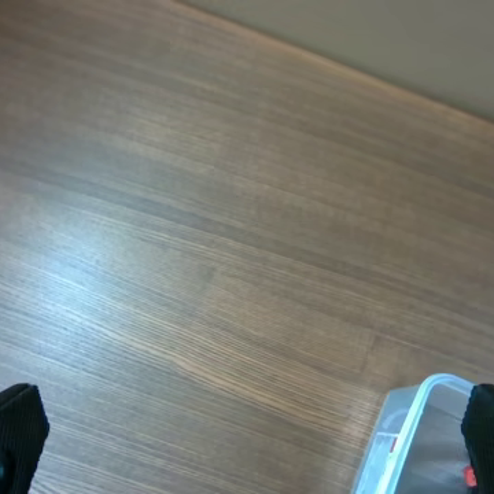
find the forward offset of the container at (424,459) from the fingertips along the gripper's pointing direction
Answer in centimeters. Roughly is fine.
20 cm
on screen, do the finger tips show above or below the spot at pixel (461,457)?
above
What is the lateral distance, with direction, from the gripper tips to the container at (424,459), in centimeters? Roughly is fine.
right by 15 cm
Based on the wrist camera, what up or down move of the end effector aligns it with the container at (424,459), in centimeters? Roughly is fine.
down by 26 cm
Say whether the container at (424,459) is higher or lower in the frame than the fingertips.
lower
